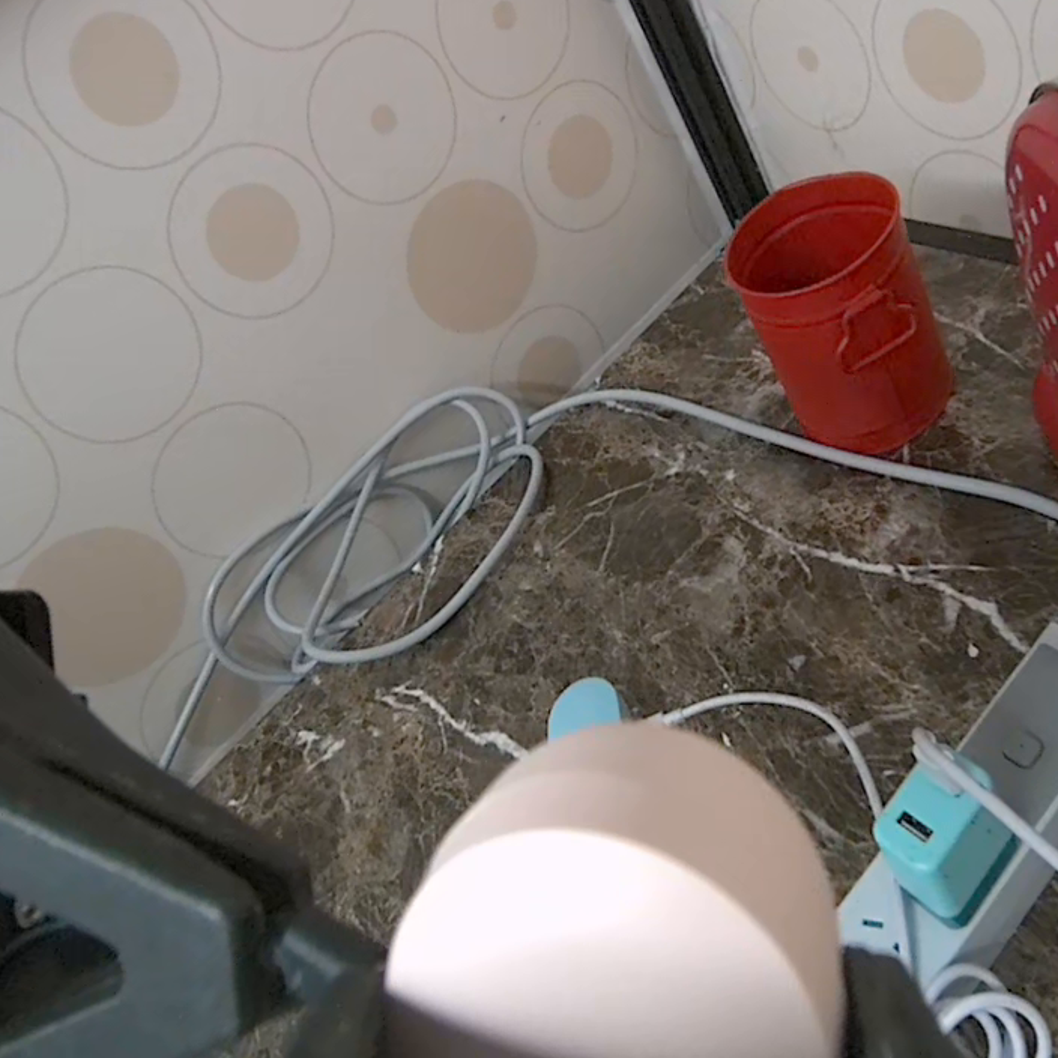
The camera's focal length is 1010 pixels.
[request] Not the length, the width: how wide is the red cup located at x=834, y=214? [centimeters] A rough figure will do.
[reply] 9 cm
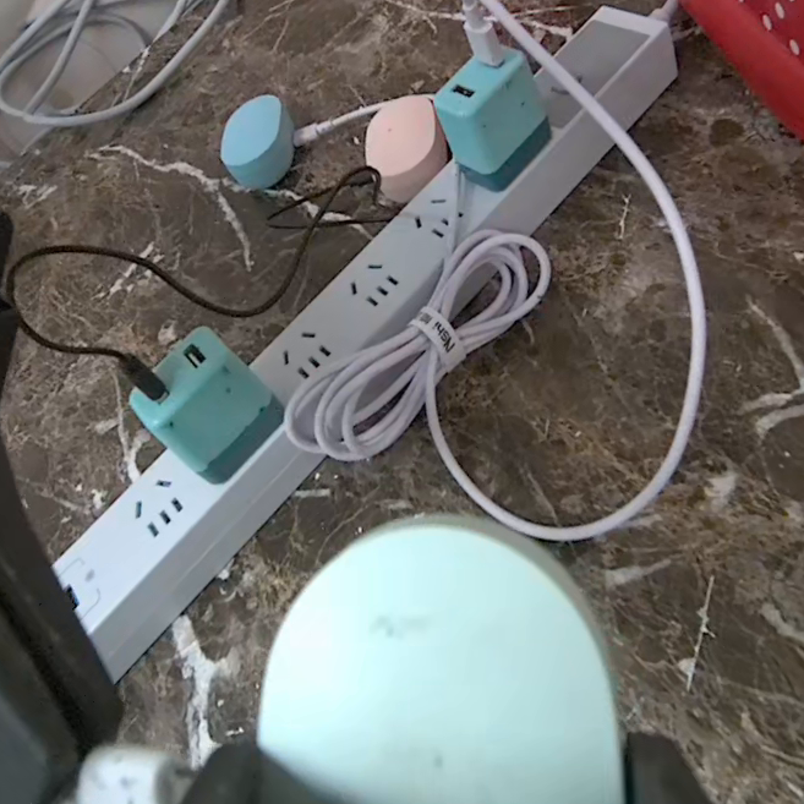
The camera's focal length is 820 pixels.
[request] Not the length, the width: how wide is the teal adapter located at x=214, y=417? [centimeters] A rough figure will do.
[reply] 5 cm
